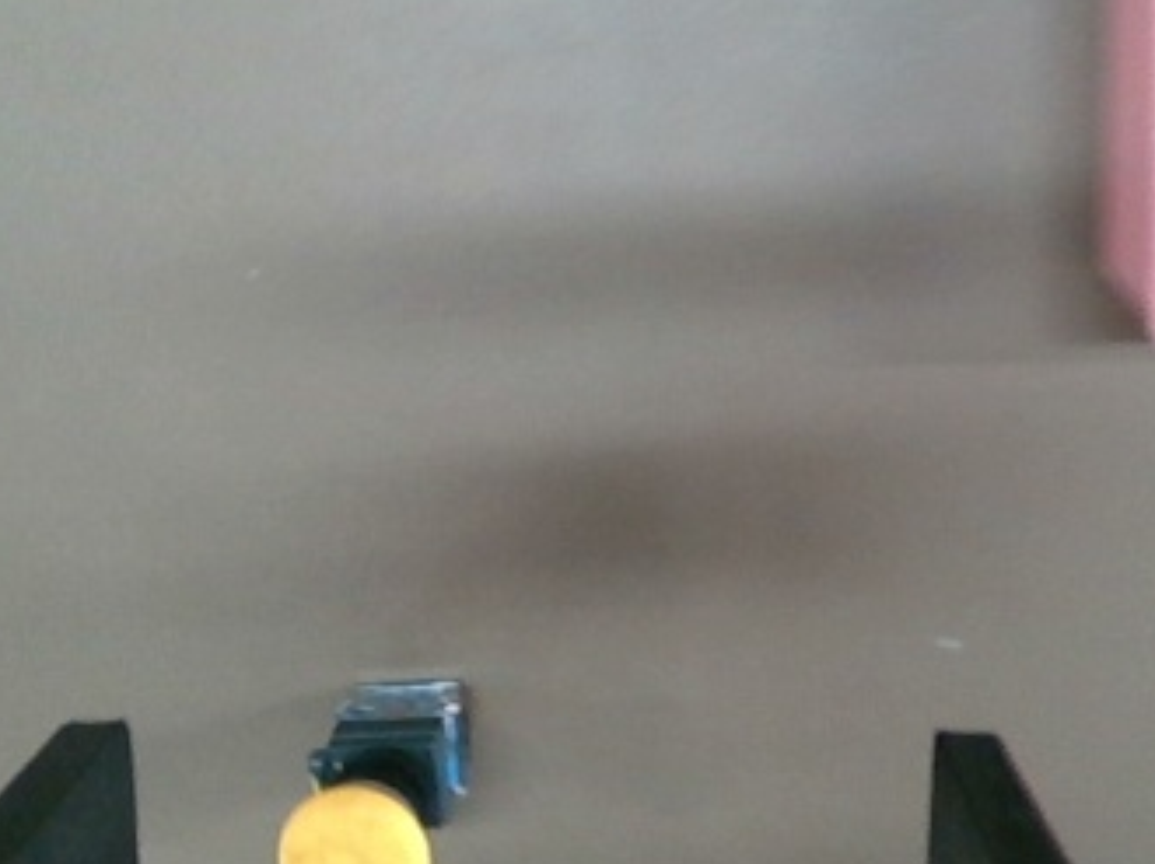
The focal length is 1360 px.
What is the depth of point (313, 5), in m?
0.393
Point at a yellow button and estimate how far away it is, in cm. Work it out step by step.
Position in the image: (351, 848)
Edges: (278, 857), (428, 857)
Size in the image = 428 - 278 = 150 px
Real size ≈ 3.8 cm
Distance = focal length · real size / size in the image = 1360 · 3.8 / 150 = 34.5 cm
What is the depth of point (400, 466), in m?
0.410
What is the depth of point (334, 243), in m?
0.402
